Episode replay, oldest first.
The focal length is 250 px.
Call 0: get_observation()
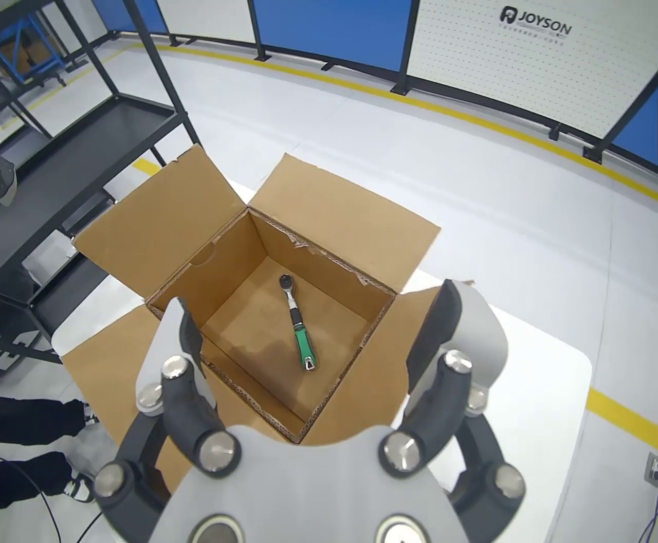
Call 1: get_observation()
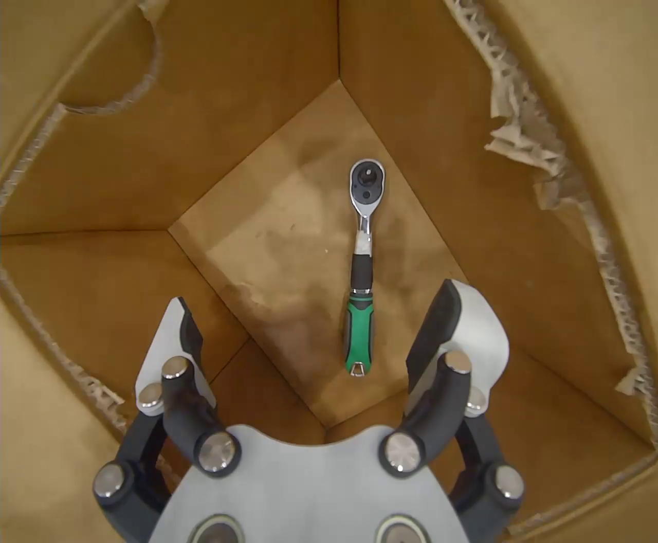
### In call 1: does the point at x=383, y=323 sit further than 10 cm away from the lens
yes

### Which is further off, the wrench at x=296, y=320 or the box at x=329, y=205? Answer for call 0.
wrench

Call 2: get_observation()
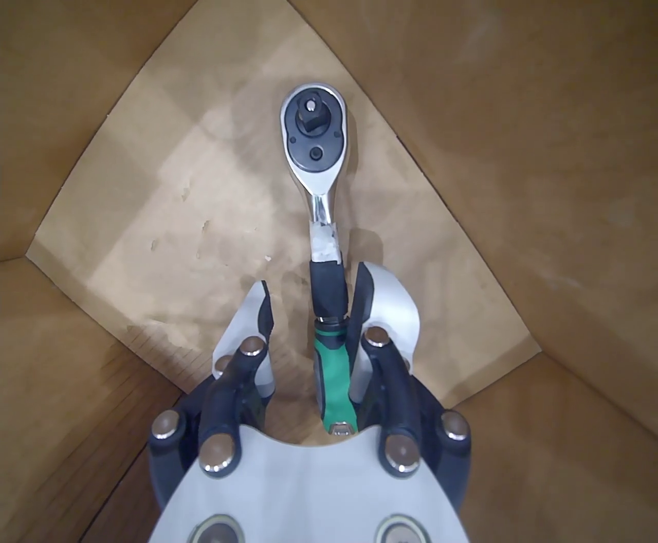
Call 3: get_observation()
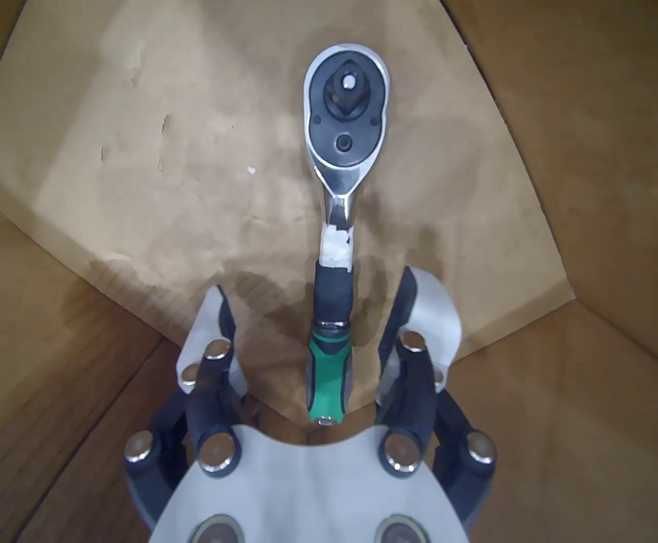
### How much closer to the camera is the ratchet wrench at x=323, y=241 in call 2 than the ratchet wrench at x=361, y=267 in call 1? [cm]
10.4

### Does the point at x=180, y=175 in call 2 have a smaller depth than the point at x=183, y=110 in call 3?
no

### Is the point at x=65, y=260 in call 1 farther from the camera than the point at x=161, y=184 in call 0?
no

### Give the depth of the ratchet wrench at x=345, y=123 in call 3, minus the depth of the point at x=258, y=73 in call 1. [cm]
-5.7

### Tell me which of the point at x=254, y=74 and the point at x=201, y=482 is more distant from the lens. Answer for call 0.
point at x=254, y=74

